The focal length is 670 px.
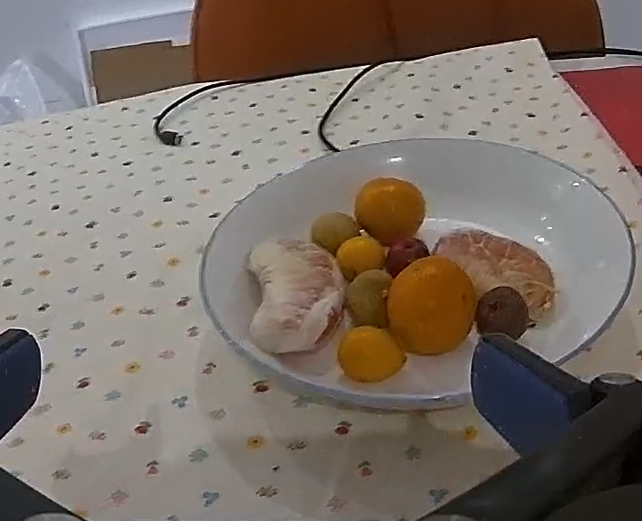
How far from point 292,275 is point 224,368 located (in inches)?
2.20

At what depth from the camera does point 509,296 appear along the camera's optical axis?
29.6 centimetres

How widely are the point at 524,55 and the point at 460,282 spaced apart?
37.4 cm

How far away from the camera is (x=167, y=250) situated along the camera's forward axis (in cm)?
41.0

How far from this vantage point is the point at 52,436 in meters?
0.290

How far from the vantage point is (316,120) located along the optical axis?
0.536 meters

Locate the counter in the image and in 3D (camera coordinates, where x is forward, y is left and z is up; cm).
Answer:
(51, 230), at (44.7, 18.8, 1.9)

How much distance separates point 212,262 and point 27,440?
4.93 inches

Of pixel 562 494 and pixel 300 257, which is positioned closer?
pixel 562 494

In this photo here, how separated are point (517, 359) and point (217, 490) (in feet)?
0.585

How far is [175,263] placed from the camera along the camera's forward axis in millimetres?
396

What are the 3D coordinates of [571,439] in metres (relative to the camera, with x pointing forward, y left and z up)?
(0.078, -0.031, -0.023)

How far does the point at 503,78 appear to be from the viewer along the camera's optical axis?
1.840 feet

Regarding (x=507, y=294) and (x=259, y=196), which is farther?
(x=259, y=196)

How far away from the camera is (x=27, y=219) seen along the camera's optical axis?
0.465 metres

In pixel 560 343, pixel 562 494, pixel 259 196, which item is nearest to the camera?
pixel 562 494

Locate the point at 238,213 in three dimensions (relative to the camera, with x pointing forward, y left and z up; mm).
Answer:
(366, 45, 25)

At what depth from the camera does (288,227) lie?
37.6cm
